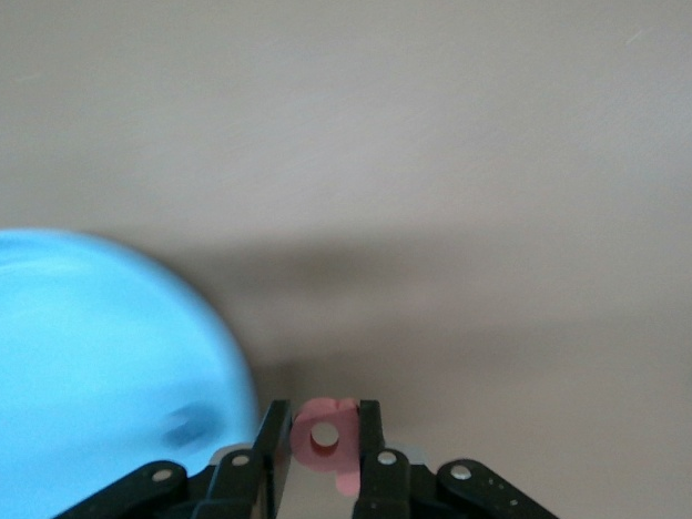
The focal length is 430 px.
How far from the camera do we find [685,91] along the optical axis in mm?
238

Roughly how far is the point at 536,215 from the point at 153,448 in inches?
9.61

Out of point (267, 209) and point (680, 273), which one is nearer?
point (267, 209)

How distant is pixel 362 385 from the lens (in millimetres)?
242

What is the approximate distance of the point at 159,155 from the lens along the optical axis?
21.7 cm

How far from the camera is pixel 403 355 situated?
0.795 ft

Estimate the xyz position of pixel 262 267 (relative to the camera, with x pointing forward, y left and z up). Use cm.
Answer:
(22.8, 4.4, -0.4)

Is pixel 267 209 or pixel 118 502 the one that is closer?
pixel 118 502

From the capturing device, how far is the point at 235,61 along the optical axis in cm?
21.4

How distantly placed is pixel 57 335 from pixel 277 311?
111 millimetres

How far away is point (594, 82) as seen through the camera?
232mm

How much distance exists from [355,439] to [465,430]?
0.137 m

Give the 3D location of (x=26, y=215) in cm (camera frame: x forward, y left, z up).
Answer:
(21.4, 16.0, 2.2)

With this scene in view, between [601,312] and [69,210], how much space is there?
0.976 ft

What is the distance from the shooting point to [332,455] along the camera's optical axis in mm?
139

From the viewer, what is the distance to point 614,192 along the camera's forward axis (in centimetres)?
24.2

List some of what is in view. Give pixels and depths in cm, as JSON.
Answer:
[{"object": "blue plate", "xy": [91, 358], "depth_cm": 22.0}]
